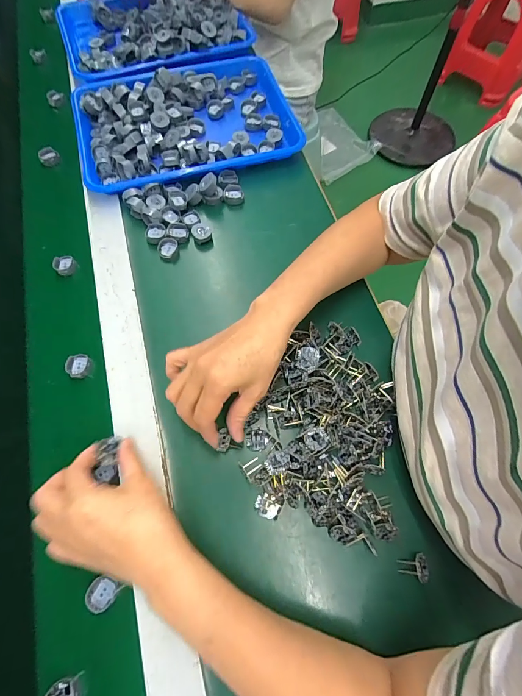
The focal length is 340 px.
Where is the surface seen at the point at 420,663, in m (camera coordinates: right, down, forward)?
(0.124, 0.246, 0.265)

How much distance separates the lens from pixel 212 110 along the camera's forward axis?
56.0 cm

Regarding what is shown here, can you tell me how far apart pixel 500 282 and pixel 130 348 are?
0.378 m

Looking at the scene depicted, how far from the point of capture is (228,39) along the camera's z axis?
0.606 meters

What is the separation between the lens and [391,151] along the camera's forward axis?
1528 mm

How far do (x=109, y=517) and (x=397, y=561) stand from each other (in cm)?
26.7

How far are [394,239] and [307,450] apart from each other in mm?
252

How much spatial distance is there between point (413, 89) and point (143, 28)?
4.235ft

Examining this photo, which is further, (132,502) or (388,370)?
(388,370)

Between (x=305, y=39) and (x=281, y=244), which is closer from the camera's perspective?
(x=281, y=244)

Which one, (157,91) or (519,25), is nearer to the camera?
(157,91)

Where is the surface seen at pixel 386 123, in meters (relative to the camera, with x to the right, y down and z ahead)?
(0.594, -1.059, 1.604)

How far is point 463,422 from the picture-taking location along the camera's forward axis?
276mm

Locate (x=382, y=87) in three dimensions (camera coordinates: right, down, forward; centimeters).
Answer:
(47.7, -102.7, 134.1)

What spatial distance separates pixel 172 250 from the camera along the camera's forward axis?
46.0 centimetres

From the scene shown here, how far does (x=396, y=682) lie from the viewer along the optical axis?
0.258 meters

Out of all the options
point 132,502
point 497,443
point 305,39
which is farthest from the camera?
point 305,39

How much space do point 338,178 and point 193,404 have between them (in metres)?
1.467

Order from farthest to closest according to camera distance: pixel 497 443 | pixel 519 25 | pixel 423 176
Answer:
1. pixel 519 25
2. pixel 423 176
3. pixel 497 443

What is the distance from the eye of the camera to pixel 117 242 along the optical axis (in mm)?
487

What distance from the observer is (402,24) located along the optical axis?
195.6cm

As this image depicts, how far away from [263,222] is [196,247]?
102 mm

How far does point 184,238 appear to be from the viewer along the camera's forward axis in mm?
467
